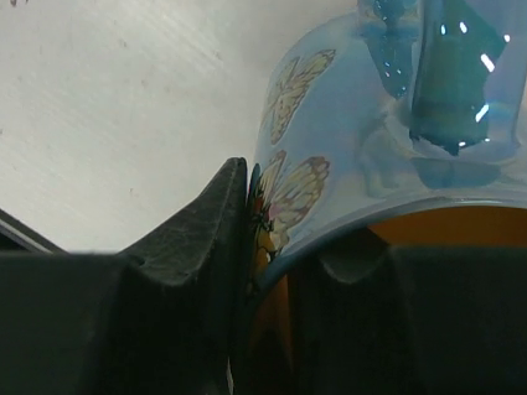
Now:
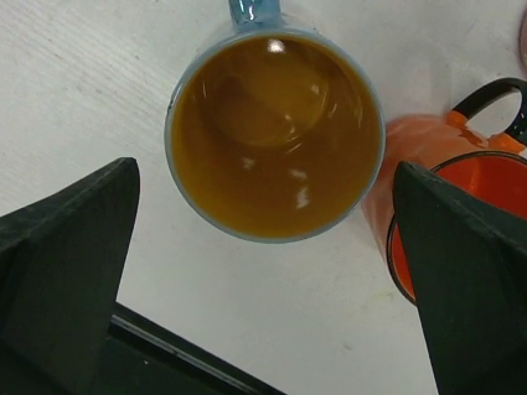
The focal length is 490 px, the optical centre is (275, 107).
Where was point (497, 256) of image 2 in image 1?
on the gripper
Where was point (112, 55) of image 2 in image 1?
[188, 49]
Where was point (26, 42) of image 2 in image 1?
[86, 22]
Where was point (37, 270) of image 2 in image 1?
on the gripper
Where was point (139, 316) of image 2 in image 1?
hidden
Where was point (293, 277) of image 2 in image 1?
hidden
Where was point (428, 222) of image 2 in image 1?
on the gripper
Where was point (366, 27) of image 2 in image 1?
hidden
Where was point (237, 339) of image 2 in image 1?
hidden
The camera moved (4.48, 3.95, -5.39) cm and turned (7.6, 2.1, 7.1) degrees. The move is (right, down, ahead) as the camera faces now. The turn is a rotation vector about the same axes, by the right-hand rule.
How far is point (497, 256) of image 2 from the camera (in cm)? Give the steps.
Match in image 1: it moves with the camera, so can't triangulate
Depth ~ 8.1 cm
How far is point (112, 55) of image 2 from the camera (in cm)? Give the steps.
Match in image 1: (188, 49)
Lens distortion: small
With the camera's turn undone = (188, 49) rotated by (-7.6, -2.1, -7.1) degrees = (167, 126)
Shift in y = 126 - 55 = 71 px
Pixels from centre = 126 - 107 = 19 px
Depth = (focal length * move down - pixels from centre * move ahead) / shift = (490 * 3.95 - 19 * (-5.39)) / 71 = (1935.5 - (-102.41)) / 71 = 2037.91 / 71 = 28.7 cm
